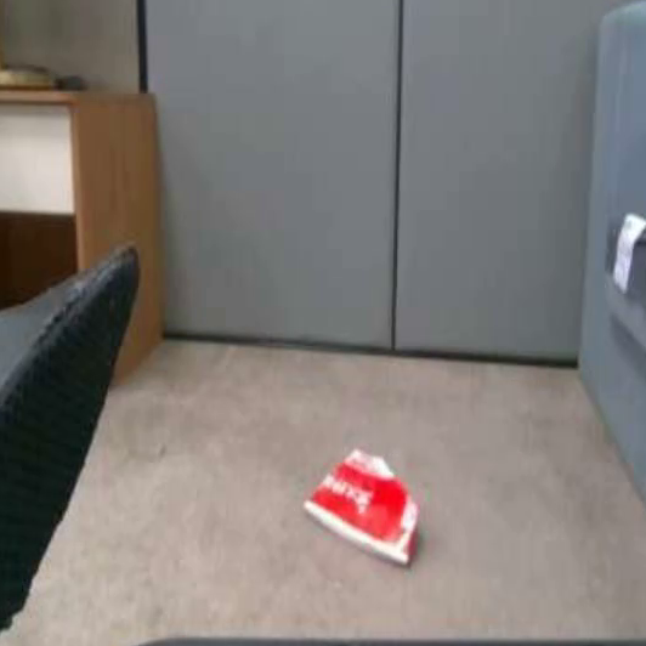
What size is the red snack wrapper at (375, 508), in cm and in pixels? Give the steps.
True span ≈ 14.7 cm
Edge pixels: (329, 473), (415, 539)
Span in pixels = √((415 - 329)² + (539 - 473)²) = 108 px
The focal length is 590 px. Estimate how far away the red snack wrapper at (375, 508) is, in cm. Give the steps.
Depth = focal length × true span / span in pixels = 590 × 14.7 / 108 = 80.3 cm
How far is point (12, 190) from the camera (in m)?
1.04
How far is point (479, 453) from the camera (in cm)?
97.8
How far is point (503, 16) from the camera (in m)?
1.18
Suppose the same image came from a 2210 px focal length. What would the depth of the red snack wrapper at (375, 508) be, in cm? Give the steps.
Depth = focal length × true span / span in pixels = 2210 × 14.7 / 108 = 300.8 cm
